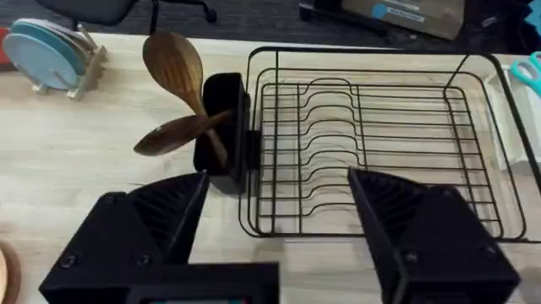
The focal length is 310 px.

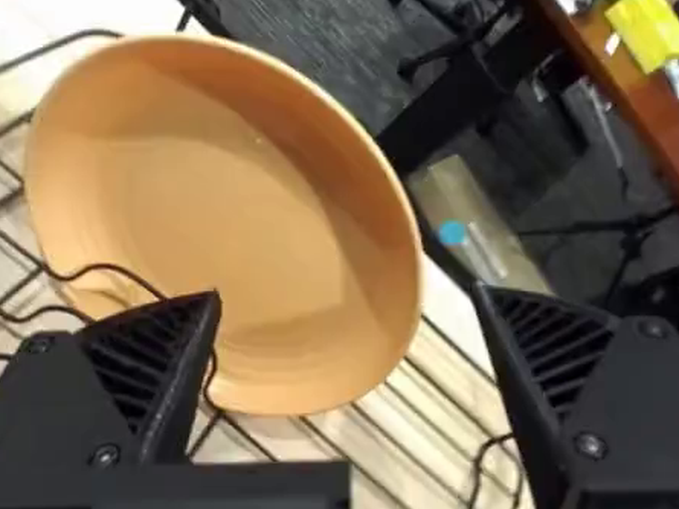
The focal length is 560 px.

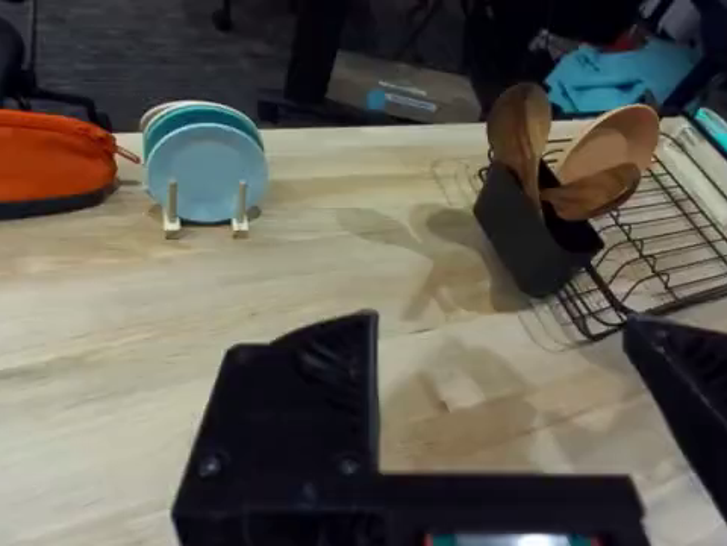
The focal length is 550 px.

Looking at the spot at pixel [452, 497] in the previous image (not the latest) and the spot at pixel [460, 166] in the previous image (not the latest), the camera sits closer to the spot at pixel [452, 497] in the previous image (not the latest).
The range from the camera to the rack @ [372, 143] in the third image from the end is fifty-four centimetres.
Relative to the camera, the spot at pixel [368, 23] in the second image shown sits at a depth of two hundred four centimetres.
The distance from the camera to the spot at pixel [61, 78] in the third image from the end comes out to fifty-three centimetres.
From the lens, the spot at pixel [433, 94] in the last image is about two hundred twenty-two centimetres away.
